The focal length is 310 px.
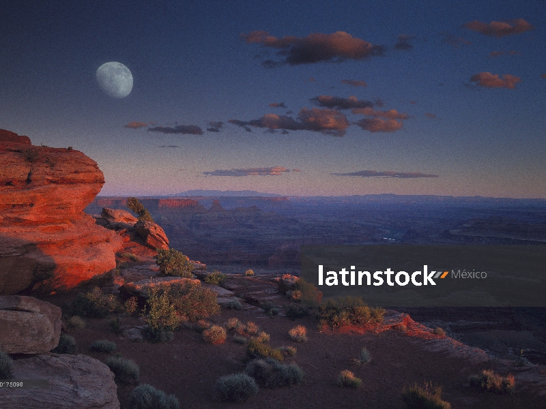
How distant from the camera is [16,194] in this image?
12.4m

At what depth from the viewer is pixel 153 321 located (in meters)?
12.6

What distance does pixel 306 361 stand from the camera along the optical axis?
12152 mm

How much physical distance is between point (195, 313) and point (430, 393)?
9.90 meters

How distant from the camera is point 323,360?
40.6 ft

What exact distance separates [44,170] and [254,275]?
17.5 metres

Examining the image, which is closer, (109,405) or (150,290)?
(109,405)

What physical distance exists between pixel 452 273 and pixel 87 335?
7003 centimetres

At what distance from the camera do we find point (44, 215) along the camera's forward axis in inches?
522

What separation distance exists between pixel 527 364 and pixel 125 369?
15.2 meters

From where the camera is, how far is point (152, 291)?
47.6 ft

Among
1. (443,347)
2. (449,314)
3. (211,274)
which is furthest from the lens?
(449,314)

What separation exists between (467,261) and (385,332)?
75758 millimetres

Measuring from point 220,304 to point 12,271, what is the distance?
963 centimetres

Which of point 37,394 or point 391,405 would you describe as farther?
point 391,405

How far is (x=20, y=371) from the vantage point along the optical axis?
6595 millimetres

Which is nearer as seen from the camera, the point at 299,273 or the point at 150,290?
the point at 150,290

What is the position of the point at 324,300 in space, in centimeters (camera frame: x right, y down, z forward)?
(343, 641, 2098)

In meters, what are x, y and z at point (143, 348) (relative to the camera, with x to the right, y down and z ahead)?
(-4.71, 5.26, 11.46)

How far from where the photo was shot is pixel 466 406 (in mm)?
9544

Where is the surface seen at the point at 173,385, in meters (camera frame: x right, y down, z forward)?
(-3.03, 5.50, 9.54)

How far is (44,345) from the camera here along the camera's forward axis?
7.68m

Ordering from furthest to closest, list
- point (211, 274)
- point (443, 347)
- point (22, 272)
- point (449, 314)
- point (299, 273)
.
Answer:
point (299, 273), point (449, 314), point (211, 274), point (443, 347), point (22, 272)
